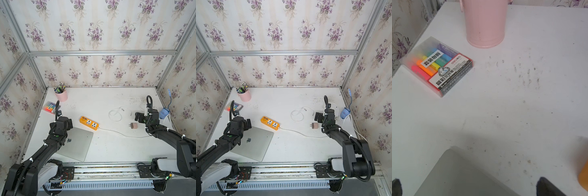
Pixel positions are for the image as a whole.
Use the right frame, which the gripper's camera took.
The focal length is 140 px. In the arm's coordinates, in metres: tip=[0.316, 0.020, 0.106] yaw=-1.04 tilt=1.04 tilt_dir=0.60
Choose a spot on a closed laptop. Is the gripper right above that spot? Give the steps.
Closed laptop: pixel (462, 194)
Spot straight below the gripper: (480, 192)
Error right in the picture: about -0.023 m
Error up in the picture: about -0.002 m
Picture right, in the arm's axes = (cos(yaw), sin(yaw)) = (cos(-1.04), sin(-1.04)) = (0.506, -0.862)
Picture up, in the arm's axes = (-sin(yaw), cos(yaw)) = (0.862, 0.506)
Move = error right * picture right + error up * picture up = -0.023 * (0.506, -0.862) + (-0.002) * (0.862, 0.506) = (-0.013, 0.019) m
Target = tip + move = (0.316, 0.020) + (-0.013, 0.019) = (0.303, 0.039) m
Length of the move = sqrt((-0.013)^2 + 0.019^2) = 0.023 m
Lined up (within 0.02 m)? 0.023 >= 0.02, so no
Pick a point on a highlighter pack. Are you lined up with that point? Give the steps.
Highlighter pack: pixel (440, 66)
Spot straight below the gripper: (480, 192)
Error right in the picture: about -0.078 m
Error up in the picture: about 0.219 m
Picture right, in the arm's axes = (cos(yaw), sin(yaw)) = (cos(-1.04), sin(-1.04)) = (0.506, -0.862)
Picture up, in the arm's axes = (-sin(yaw), cos(yaw)) = (0.862, 0.506)
Move = error right * picture right + error up * picture up = -0.078 * (0.506, -0.862) + 0.219 * (0.862, 0.506) = (0.149, 0.178) m
Target = tip + move = (0.316, 0.020) + (0.149, 0.178) = (0.465, 0.198) m
Length of the move = sqrt(0.149^2 + 0.178^2) = 0.232 m
Lined up (within 0.02 m)? 0.232 >= 0.02, so no
